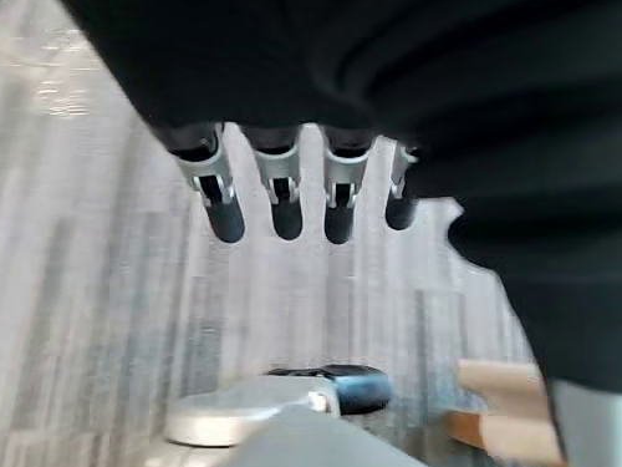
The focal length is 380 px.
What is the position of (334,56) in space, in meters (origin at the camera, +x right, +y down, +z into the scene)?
(0.004, -0.028, 0.064)

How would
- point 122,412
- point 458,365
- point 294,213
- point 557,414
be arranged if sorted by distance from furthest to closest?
point 458,365 > point 122,412 > point 294,213 > point 557,414

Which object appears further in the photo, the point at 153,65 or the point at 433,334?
the point at 433,334

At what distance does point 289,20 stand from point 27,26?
68.5cm

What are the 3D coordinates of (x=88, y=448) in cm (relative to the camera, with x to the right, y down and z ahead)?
(-26.1, 25.3, 42.7)

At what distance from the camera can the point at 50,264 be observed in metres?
0.476

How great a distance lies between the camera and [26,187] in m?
0.498

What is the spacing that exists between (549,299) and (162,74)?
86mm

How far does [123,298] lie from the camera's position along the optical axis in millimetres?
481

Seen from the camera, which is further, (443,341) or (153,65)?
(443,341)

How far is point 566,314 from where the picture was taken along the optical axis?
0.069 meters

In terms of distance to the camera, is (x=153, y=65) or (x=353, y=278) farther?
(x=353, y=278)

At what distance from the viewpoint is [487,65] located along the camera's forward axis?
53 mm

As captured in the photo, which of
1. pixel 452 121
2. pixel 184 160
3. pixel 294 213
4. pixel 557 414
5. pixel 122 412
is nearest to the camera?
pixel 452 121

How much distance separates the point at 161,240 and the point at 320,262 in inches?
8.62

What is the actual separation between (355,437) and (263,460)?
0.140ft

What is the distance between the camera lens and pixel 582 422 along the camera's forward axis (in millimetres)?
80

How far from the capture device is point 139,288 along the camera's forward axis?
488 mm

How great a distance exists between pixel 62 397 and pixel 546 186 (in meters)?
0.543

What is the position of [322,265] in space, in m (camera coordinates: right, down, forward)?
(0.017, 0.048, 0.541)

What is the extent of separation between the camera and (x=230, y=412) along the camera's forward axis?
0.229 meters

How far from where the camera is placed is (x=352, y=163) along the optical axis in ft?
0.489

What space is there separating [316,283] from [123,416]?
29.3 centimetres
